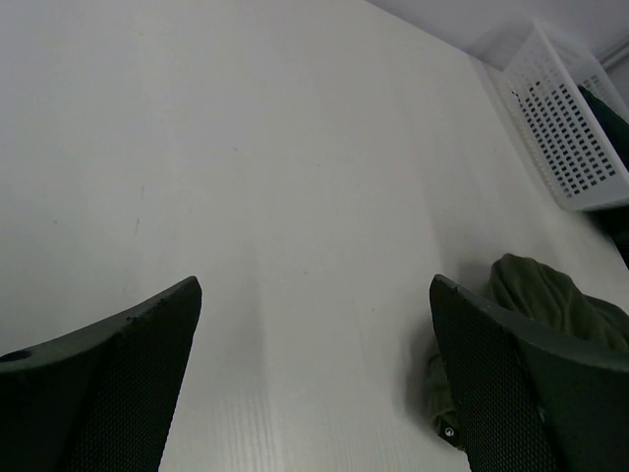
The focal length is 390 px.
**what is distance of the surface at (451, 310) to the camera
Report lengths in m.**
0.127 meters

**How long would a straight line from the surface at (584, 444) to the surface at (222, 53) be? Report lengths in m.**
0.382 meters

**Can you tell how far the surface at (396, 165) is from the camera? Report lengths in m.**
0.425 meters

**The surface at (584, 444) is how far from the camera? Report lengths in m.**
0.067 meters

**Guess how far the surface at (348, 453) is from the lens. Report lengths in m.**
0.258 meters

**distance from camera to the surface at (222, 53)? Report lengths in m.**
0.359 meters

